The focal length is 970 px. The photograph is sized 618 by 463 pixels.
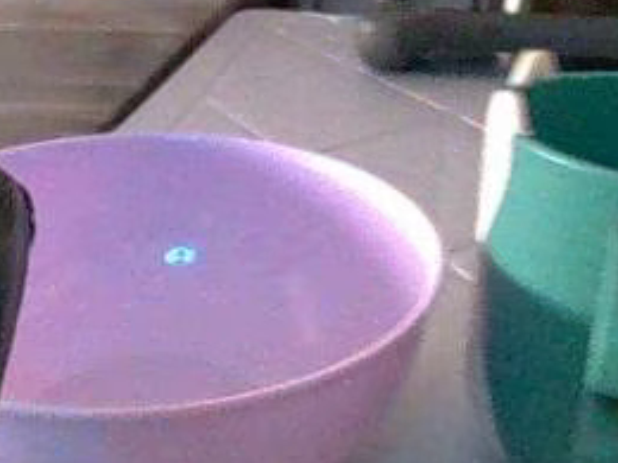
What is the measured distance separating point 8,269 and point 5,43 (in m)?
0.54

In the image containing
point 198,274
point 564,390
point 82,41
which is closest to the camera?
point 564,390

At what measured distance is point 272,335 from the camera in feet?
0.92

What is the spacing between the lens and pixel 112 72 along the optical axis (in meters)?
0.55

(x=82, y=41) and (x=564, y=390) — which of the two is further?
(x=82, y=41)

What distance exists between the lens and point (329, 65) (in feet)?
1.92

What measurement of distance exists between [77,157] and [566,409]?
151mm

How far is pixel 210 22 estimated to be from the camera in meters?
0.67

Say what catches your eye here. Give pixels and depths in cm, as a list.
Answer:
- lilac bowl (200, 319): 28.7 cm

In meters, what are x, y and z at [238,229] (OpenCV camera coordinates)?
(-0.021, -0.001, 0.285)

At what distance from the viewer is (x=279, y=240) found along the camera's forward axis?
11.05 inches

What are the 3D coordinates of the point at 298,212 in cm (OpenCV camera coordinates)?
(-0.4, -0.6, 27.8)

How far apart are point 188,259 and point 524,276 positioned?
0.11 m

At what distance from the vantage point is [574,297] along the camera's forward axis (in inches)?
8.12

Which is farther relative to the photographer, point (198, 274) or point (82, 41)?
point (82, 41)

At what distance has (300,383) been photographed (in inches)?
7.00

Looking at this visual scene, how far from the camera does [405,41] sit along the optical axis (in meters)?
0.56

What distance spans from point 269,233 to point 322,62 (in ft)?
1.07
